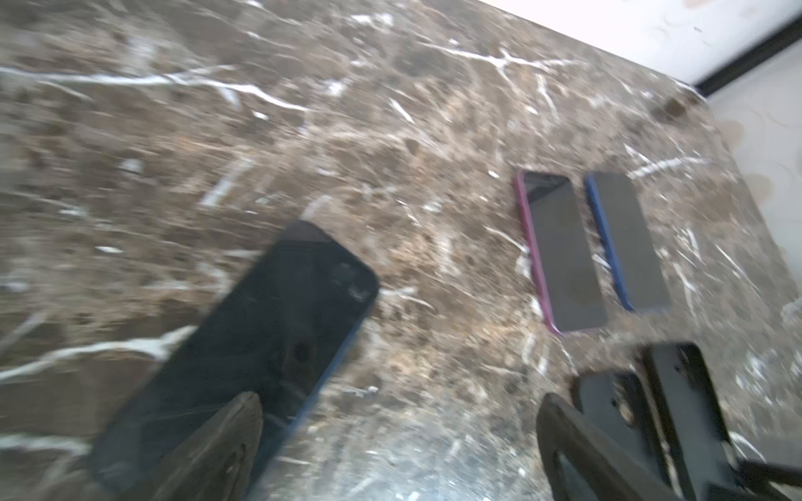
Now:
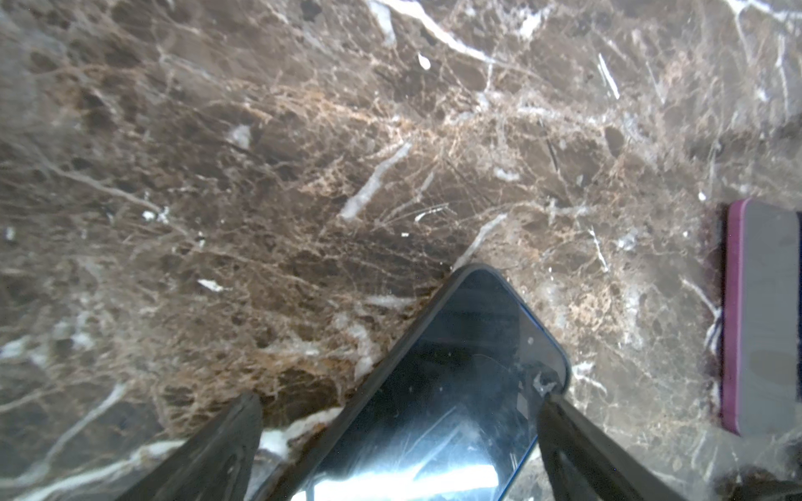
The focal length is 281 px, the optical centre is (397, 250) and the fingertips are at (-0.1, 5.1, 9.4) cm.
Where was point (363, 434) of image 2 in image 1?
[216, 331]
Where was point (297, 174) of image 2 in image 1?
[169, 182]
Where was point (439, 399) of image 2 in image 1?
[276, 305]
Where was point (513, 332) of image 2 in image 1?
[330, 260]
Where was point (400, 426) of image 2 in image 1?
[246, 324]
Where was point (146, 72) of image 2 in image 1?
[70, 137]
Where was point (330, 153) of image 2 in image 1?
[192, 169]
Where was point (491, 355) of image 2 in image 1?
[314, 276]
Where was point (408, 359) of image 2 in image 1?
[251, 280]
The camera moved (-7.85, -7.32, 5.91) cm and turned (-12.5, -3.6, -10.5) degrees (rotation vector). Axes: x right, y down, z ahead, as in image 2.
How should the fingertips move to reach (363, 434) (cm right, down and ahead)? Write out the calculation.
Match in image 1: (216, 331)
Lens distortion: small
Corrected for the turn = (216, 331) rotated by (12.5, 3.6, 10.5) degrees = (239, 236)
Parallax in y = 236 - 434 = -198 px
Pixels from centre = 236 - 250 = -14 px
Depth = (focal length × move down - pixels from centre × move ahead) / parallax = (281 × (-7.32) - (-14) × 5.91) / (-198) = (-2056.92 - (-82.74)) / (-198) = -1974.18 / (-198) = 10.0 cm
Right of the camera ≈ -1.2 cm
Down from the camera ≈ 6.1 cm
Offset = (right, down, depth) - fingertips = (-1.2, 6.1, 10.0) - (-0.1, 5.1, 9.4) = (-1.1, 1.0, 0.6) cm
If I closed now, would that point be between the fingertips? maybe
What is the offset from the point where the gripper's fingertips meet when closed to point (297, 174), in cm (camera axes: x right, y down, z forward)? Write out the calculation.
Match in image 1: (169, 182)
Lens distortion: small
Corrected for the turn = (169, 182) rotated by (12.5, 3.6, 10.5) degrees = (199, 75)
Parallax in y = 75 - 174 = -99 px
Pixels from centre = 75 - 250 = -175 px
Depth = (focal length × move down - pixels from centre × move ahead) / parallax = (281 × (-7.32) - (-175) × 5.91) / (-99) = (-2056.92 - (-1034.25)) / (-99) = -1022.67 / (-99) = 10.3 cm
Right of the camera ≈ -3.7 cm
Down from the camera ≈ -2.6 cm
Offset = (right, down, depth) - fingertips = (-3.7, -2.6, 10.3) - (-0.1, 5.1, 9.4) = (-3.6, -7.7, 0.9) cm
If I closed now, would that point be between the fingertips? no
